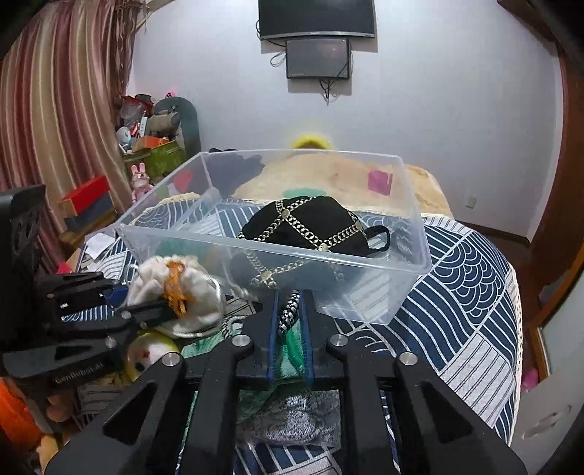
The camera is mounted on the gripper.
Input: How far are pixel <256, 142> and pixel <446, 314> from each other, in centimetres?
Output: 165.1
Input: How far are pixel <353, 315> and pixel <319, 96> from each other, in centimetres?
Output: 148.1
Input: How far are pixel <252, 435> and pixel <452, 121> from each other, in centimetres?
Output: 172.1
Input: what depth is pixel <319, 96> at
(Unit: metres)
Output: 1.232
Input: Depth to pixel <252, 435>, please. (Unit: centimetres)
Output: 9.2
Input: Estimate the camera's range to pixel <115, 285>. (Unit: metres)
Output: 0.142
